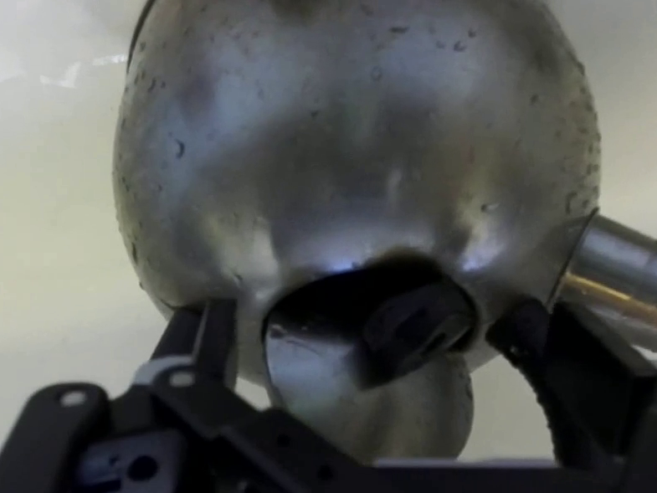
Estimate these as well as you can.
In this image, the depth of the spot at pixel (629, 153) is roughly 0.329 m.
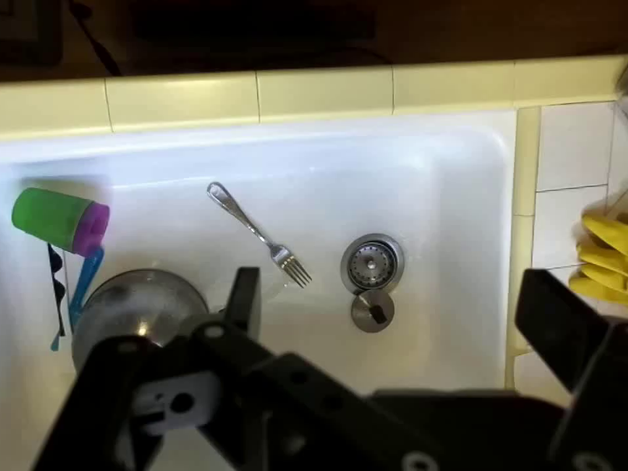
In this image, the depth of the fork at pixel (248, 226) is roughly 0.731 m.
